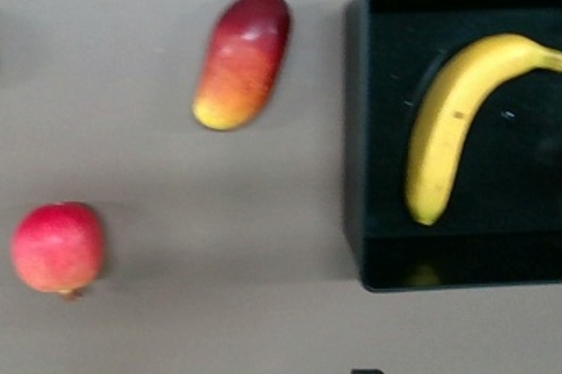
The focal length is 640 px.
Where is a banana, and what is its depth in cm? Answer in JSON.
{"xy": [498, 58], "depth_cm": 53.1}
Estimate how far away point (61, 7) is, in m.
0.55
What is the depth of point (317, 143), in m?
0.58
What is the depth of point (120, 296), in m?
0.60
